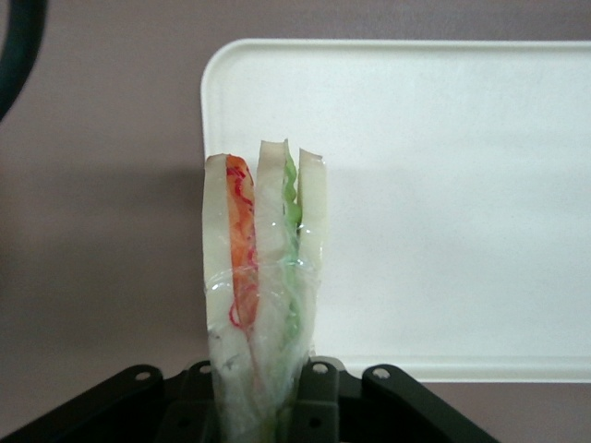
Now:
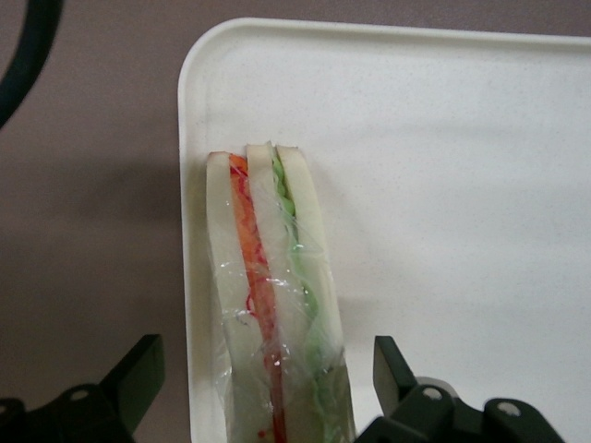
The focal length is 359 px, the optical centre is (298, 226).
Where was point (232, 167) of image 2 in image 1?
moved
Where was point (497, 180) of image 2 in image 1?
[433, 145]
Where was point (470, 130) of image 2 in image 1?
[410, 109]
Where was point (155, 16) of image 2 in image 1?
[182, 39]
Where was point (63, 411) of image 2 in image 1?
on the gripper
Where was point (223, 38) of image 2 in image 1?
[230, 52]
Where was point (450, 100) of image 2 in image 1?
[394, 88]
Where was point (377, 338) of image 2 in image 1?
on the gripper
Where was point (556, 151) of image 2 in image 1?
[474, 122]
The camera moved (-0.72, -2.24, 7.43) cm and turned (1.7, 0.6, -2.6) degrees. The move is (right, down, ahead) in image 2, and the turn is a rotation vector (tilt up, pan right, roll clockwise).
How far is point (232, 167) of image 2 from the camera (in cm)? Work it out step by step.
In image 1: it moved, so can't triangulate
Estimated depth ≈ 16.2 cm
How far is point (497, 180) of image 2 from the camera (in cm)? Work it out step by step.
In image 1: (433, 145)
Lens distortion: small
Corrected for the turn = (433, 145) rotated by (-1.7, -0.6, 2.6) degrees = (431, 162)
Parallax in x = 431 − 497 = -66 px
Pixels from centre = 431 − 298 = 133 px
Depth = (focal length × move right − pixels from centre × move ahead) ÷ parallax = (359 × (-0.72) − 133 × 7.43) ÷ (-66) = (-258.48 − 988.19) ÷ (-66) = -1246.67 ÷ (-66) = 18.9 cm
